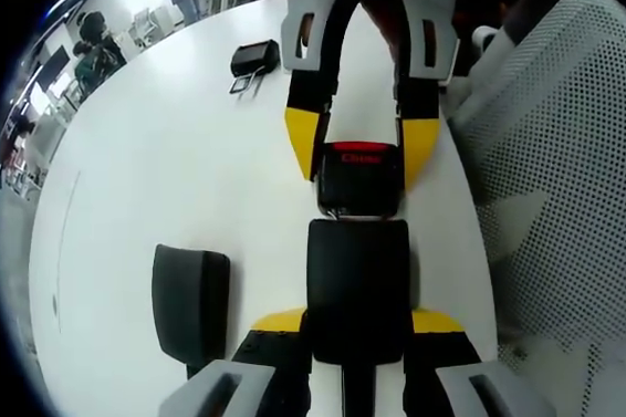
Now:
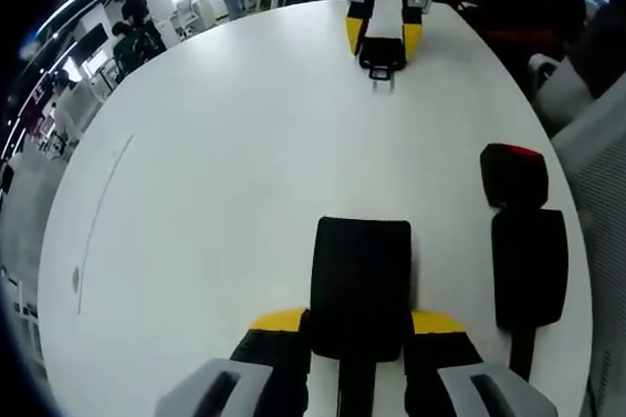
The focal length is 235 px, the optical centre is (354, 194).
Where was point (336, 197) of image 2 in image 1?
[191, 205]
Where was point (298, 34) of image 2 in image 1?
[205, 44]
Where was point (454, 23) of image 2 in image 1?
hidden
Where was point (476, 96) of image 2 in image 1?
[356, 74]
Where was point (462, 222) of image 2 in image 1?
[300, 222]
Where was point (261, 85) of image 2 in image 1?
[162, 104]
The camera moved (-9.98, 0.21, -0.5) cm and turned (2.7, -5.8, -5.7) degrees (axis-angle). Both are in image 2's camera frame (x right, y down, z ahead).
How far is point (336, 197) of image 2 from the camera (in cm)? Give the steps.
In image 1: (191, 205)
Lens distortion: too large to triangulate
Estimated depth ≈ 17.0 cm
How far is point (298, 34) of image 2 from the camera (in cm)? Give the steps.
In image 1: (205, 44)
Lens distortion: too large to triangulate
Estimated depth ≈ 30.9 cm
